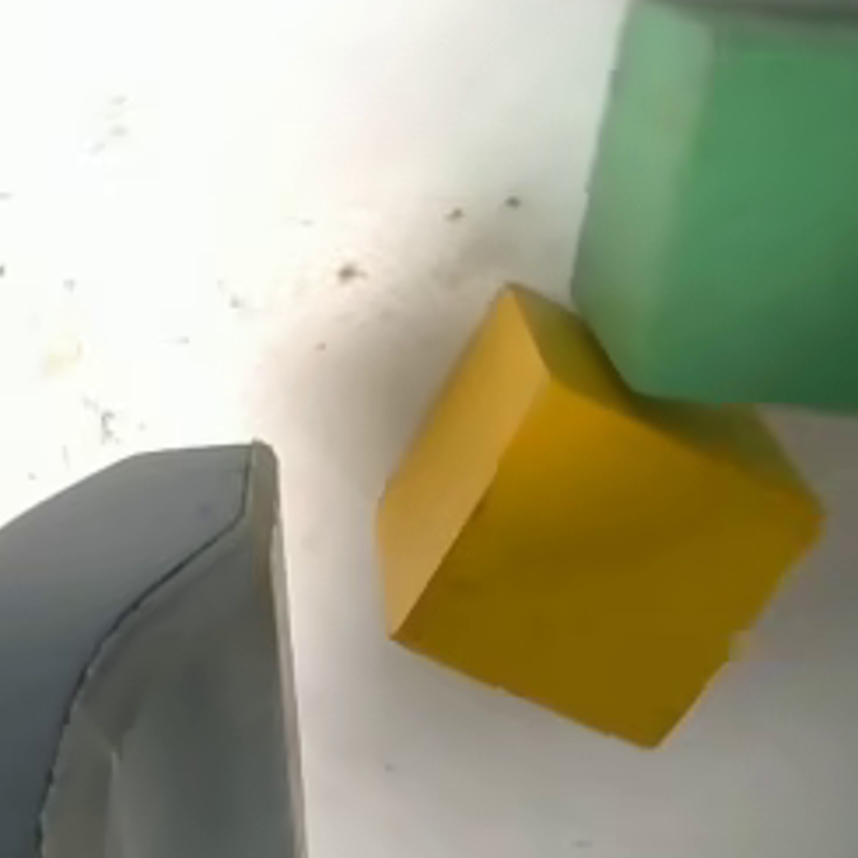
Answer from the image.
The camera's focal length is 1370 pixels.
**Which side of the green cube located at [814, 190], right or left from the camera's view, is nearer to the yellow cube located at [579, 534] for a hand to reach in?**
left

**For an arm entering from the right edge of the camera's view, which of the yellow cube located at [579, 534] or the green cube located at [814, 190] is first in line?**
the green cube

